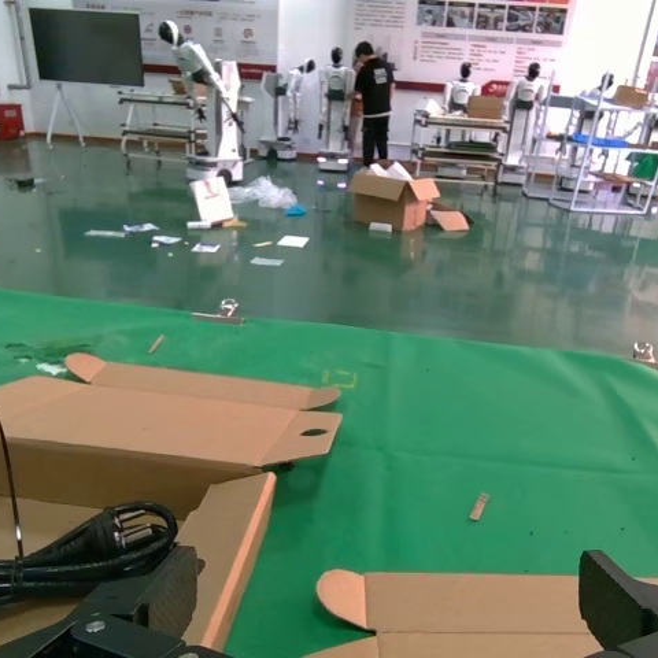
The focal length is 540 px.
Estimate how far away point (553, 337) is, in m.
2.62
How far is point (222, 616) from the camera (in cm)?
28.4
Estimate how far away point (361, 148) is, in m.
5.69
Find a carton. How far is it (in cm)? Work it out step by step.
Position in the image: (391, 202)
Edge pixels: (355, 198), (426, 206)
Apparent span = sqrt((426 - 355)^2 + (206 - 198)^2) = 71 px
True span ≈ 55.9 cm
Distance = focal length * true span / apparent span = 540 * 55.9 / 71 = 425.2 cm
